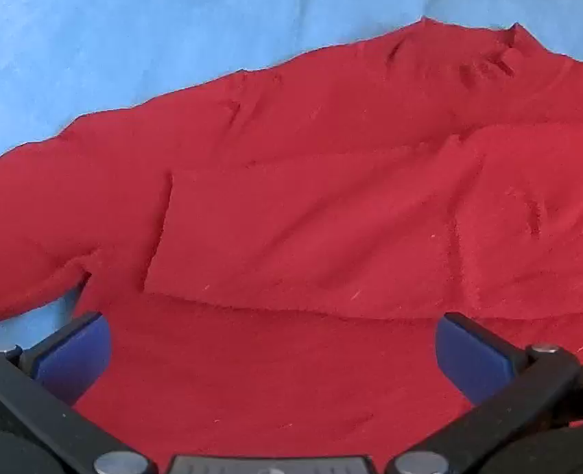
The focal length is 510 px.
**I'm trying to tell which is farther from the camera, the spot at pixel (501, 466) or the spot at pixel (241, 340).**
The spot at pixel (241, 340)

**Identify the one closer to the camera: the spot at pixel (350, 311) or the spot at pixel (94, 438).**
The spot at pixel (94, 438)

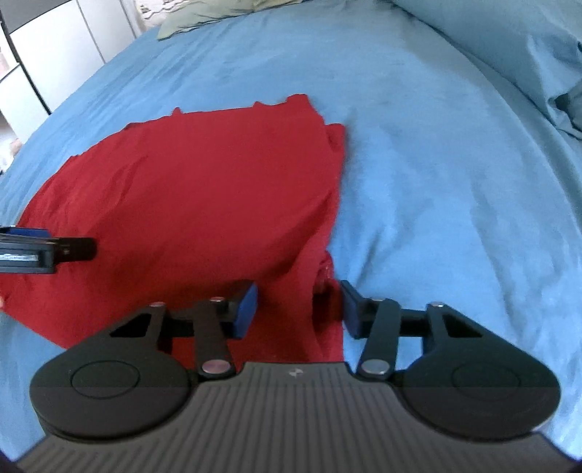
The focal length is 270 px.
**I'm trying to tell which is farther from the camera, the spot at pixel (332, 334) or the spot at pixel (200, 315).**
The spot at pixel (332, 334)

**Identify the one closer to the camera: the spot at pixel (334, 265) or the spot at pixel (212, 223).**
The spot at pixel (334, 265)

